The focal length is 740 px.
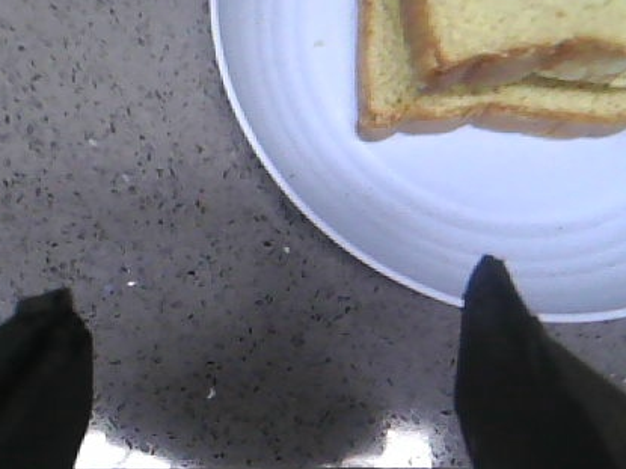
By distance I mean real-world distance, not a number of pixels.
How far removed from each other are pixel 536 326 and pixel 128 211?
189 mm

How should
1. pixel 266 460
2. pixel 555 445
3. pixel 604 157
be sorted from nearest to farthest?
pixel 555 445
pixel 266 460
pixel 604 157

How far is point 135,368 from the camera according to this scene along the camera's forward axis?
0.251 m

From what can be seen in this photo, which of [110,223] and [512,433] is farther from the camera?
[110,223]

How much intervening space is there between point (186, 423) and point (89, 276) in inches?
2.34

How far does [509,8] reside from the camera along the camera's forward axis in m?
0.218

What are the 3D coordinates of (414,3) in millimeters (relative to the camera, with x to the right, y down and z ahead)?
(30, -69, 217)

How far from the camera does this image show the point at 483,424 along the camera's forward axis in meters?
0.107

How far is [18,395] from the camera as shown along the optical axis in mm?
87

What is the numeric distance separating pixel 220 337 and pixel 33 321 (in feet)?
0.535

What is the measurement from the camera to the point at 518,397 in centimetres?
9.6

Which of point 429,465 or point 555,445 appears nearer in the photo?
point 555,445

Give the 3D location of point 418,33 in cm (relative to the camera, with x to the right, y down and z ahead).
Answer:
(3.1, -5.9, 21.5)

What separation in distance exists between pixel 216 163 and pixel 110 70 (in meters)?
0.054

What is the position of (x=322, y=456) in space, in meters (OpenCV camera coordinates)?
(0.003, 0.073, 0.251)

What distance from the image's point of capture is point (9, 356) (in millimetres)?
86

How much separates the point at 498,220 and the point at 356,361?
0.073 m

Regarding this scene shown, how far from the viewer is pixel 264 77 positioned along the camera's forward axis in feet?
0.853

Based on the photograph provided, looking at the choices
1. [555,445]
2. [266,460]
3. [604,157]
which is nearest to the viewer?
[555,445]

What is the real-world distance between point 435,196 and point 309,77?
0.063 metres

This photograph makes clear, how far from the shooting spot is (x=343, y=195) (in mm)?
258

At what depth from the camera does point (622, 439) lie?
0.078 m

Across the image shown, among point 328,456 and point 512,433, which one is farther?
point 328,456
